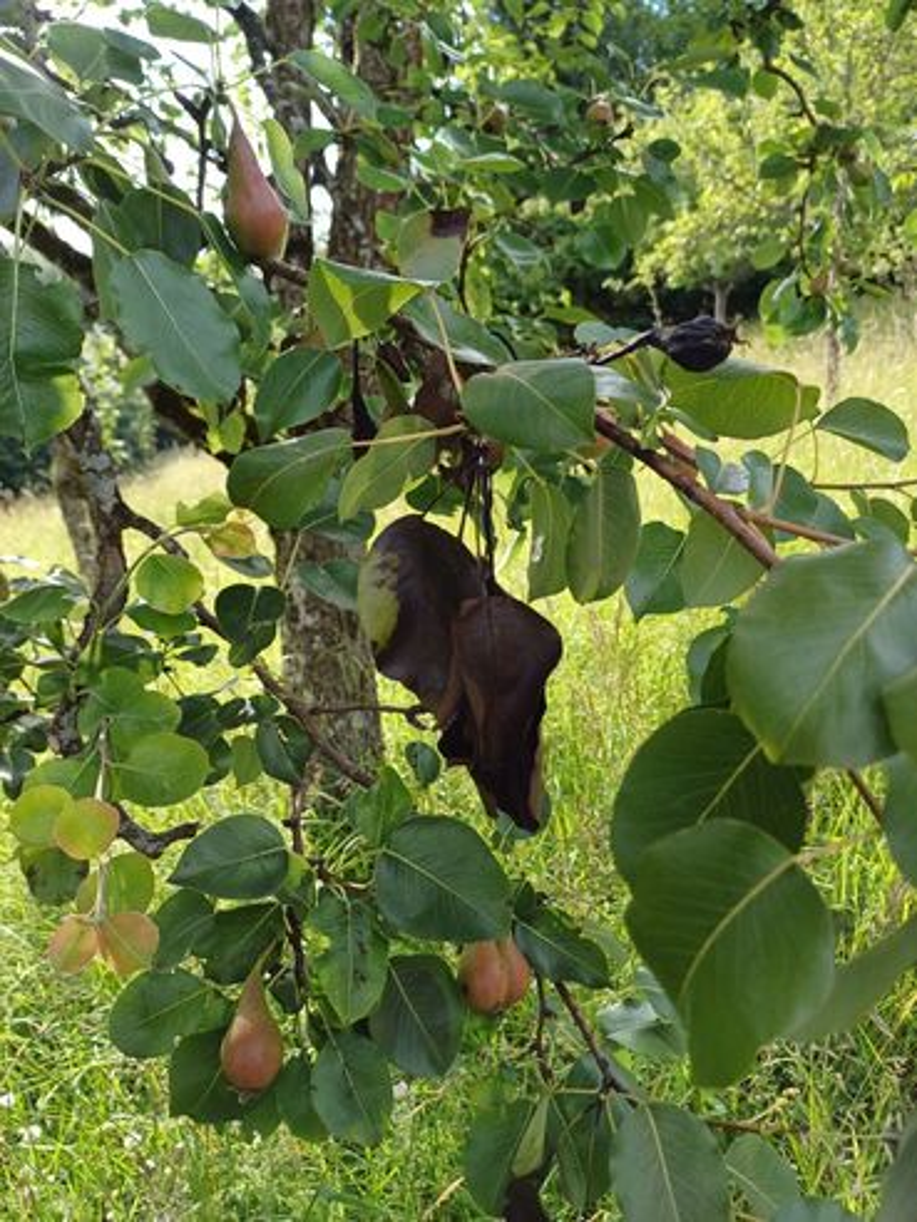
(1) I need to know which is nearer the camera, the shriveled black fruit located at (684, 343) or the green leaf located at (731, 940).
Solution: The green leaf
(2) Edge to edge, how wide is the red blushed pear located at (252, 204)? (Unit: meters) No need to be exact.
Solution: 0.02 m
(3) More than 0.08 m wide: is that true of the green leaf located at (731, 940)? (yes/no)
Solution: No
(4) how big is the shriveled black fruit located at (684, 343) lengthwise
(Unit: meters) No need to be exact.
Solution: 0.04 m
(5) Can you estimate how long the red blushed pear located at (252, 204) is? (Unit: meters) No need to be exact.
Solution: 0.05 m
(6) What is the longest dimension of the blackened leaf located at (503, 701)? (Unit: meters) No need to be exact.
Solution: 0.07 m
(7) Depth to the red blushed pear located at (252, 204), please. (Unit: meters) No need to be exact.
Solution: 0.64 m
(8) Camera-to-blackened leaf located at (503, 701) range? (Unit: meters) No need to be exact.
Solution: 0.53 m
